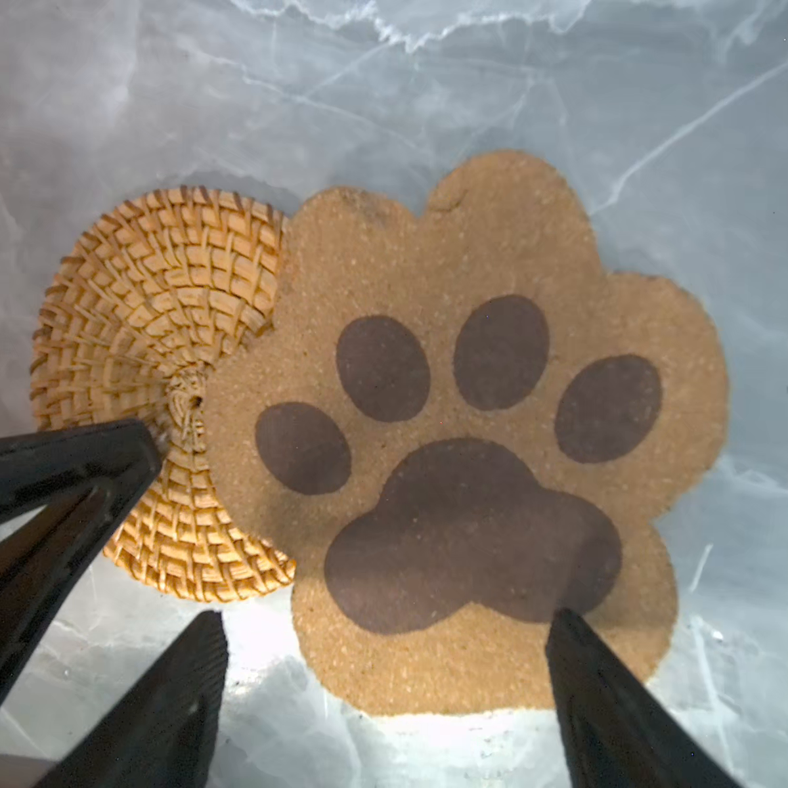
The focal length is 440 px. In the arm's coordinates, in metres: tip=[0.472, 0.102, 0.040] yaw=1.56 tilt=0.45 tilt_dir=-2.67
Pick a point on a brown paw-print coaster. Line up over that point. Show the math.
Brown paw-print coaster: pixel (471, 414)
Going straight down, the gripper lands at: (402, 597)
Error right in the picture ≈ 0.017 m
Error up in the picture ≈ 0.042 m
Picture right, in the arm's axes = (cos(yaw), sin(yaw)) = (cos(1.56), sin(1.56)) = (0.011, 1.000)
Picture up, in the arm's axes = (-sin(yaw), cos(yaw)) = (-1.000, 0.011)
Move = error right × picture right + error up × picture up = 0.017 × (0.011, 1.000) + 0.042 × (-1.000, 0.011) = (-0.042, 0.017) m
Target = tip + move = (0.472, 0.102) + (-0.042, 0.017) = (0.430, 0.119) m
Length of the move = √((-0.042)² + 0.017²) = 0.045 m
Lined up before the move (within 0.02 m)? 0.045 ≥ 0.02, so no
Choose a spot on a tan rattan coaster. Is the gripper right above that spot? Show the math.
Tan rattan coaster: pixel (161, 293)
Going straight down, the gripper lands at: (402, 597)
Error right in the picture ≈ -0.066 m
Error up in the picture ≈ 0.071 m
Picture right, in the arm's axes = (cos(yaw), sin(yaw)) = (cos(1.56), sin(1.56)) = (0.011, 1.000)
Picture up, in the arm's axes = (-sin(yaw), cos(yaw)) = (-1.000, 0.011)
Move = error right × picture right + error up × picture up = -0.066 × (0.011, 1.000) + 0.071 × (-1.000, 0.011) = (-0.072, -0.065) m
Target = tip + move = (0.472, 0.102) + (-0.072, -0.065) = (0.400, 0.037) m
Length of the move = √((-0.072)² + (-0.065)²) = 0.097 m
Lined up (within 0.02 m)? 0.097 ≥ 0.02, so no
